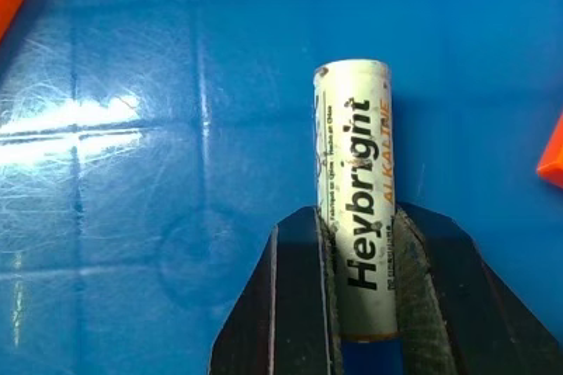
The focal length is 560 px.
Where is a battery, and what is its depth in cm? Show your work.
Position in the image: (353, 94)
Edge pixels: (351, 61), (361, 340)
Size in pixels = sqrt((361 - 351)**2 + (340 - 61)**2) = 279 px
Actual size ~ 4.7 cm
Depth = focal length * actual size / size in pixels = 560 * 4.7 / 279 = 9.4 cm
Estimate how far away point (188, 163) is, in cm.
10.9
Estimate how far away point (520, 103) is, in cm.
11.0
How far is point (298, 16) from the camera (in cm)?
11.5
